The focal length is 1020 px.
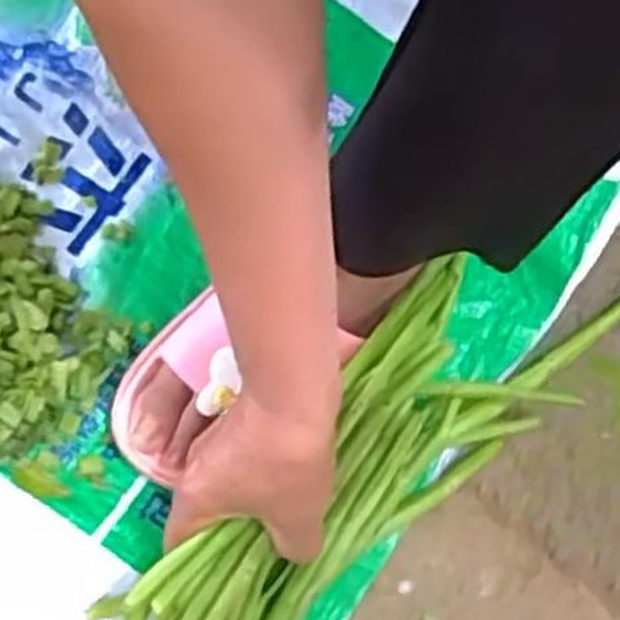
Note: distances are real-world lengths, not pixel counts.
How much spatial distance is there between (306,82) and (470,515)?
30.1 centimetres

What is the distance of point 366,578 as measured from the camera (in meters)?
0.546

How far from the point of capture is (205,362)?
530 mm

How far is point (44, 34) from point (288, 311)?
0.298 metres

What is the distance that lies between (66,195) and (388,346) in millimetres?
212

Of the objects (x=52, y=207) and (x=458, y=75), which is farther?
(x=52, y=207)

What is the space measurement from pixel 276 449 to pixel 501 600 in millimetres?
195

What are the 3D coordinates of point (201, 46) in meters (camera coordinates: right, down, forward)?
(-0.035, -0.083, 0.333)

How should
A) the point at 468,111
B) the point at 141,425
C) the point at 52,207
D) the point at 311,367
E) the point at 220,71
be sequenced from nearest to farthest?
the point at 220,71 < the point at 468,111 < the point at 311,367 < the point at 141,425 < the point at 52,207

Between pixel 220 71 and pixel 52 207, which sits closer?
pixel 220 71

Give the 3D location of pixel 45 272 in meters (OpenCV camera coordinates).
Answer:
(-0.151, -0.022, 0.577)

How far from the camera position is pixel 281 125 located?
0.362m

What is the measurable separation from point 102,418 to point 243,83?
0.269m

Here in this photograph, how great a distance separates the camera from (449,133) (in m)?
0.383

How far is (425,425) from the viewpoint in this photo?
545 millimetres

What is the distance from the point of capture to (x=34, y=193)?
0.598m

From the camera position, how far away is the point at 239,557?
474 mm

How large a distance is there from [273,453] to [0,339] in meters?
0.190

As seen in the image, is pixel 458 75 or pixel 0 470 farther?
pixel 0 470

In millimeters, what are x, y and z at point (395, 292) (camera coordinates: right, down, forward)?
(46, -9, 562)

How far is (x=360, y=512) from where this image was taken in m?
0.530

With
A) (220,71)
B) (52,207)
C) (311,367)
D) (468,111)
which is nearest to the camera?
(220,71)

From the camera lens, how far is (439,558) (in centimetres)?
56.2
